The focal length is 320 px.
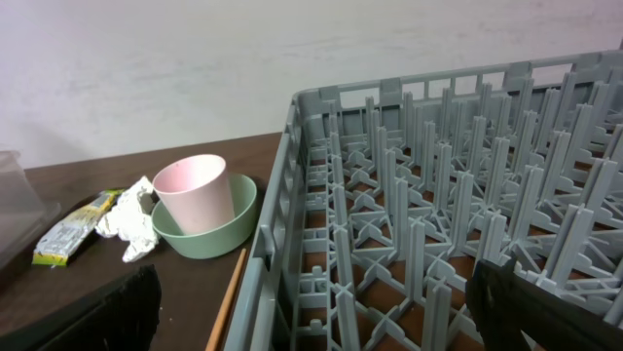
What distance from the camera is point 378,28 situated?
1.744ft

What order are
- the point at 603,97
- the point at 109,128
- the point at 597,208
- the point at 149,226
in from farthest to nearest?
the point at 109,128 → the point at 603,97 → the point at 149,226 → the point at 597,208

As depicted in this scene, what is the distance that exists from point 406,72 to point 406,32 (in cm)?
6.7

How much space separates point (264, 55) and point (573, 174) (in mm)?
475

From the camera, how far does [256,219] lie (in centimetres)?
36.2

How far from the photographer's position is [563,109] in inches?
16.15

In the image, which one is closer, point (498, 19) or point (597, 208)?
point (597, 208)

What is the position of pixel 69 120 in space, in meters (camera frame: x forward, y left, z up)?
(0.612, 0.468, 0.105)

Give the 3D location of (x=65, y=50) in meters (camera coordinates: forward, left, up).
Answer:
(0.546, 0.424, 0.216)

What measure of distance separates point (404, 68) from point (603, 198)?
1.245 feet

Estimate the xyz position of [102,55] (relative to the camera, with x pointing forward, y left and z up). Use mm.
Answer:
(550, 362, 209)

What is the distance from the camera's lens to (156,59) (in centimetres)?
55.5

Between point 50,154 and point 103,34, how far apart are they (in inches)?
11.63

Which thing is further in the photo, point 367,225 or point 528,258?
point 367,225

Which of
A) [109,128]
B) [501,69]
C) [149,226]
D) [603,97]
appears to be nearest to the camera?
[149,226]

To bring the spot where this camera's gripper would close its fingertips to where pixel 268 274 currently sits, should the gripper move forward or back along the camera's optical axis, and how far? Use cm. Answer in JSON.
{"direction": "forward", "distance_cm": 10.9}

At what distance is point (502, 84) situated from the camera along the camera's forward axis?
1.565ft

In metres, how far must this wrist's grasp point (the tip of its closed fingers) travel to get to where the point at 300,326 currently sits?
0.183

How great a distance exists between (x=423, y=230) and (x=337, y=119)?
31.8 cm

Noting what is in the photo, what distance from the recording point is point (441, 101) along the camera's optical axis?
487 mm

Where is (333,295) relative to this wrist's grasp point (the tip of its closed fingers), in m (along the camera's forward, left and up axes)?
(0.177, -0.022, -0.070)

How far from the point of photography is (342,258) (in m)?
0.243

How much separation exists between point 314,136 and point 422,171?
0.185 meters

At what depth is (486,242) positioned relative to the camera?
234 mm

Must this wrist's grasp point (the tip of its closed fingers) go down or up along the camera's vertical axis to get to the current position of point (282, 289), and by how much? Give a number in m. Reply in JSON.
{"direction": "down", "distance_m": 0.050}

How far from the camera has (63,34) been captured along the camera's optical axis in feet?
1.750
